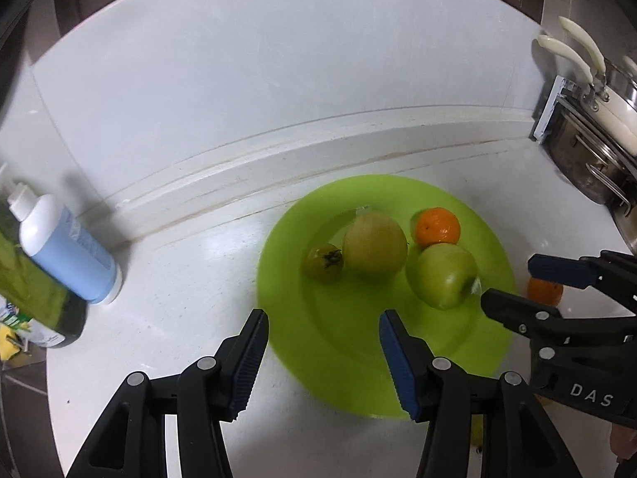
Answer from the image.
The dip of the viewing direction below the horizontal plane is 54 degrees.
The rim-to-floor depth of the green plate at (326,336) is 0.016 meters.
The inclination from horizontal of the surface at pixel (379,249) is 54 degrees.
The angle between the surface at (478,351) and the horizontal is 18 degrees.
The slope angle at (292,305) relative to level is 14 degrees.
